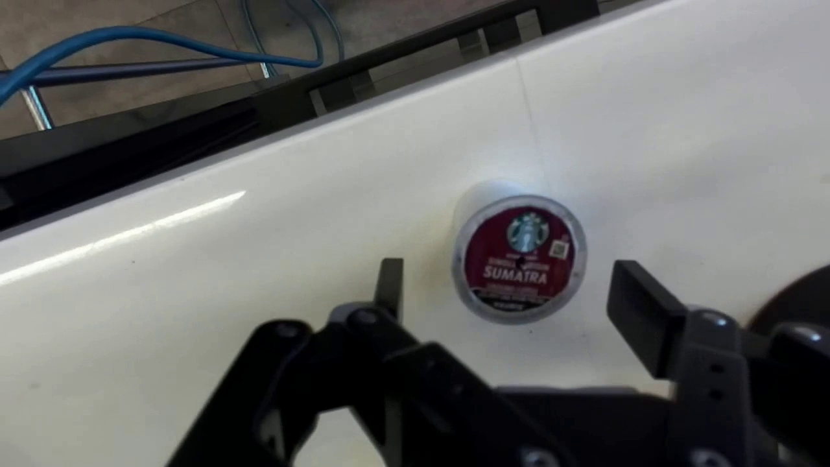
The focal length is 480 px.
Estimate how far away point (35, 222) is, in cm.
21.1
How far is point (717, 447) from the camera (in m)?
0.072
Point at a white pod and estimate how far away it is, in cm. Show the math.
Location: (520, 253)
Edge pixels: (453, 248), (586, 257)
Size in the image = sqrt((586 - 453)^2 + (257 - 248)^2) = 133 px
Real size ≈ 5.2 cm
Depth = focal length * real size / size in the image = 480 * 5.2 / 133 = 18.8 cm
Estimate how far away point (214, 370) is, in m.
0.235
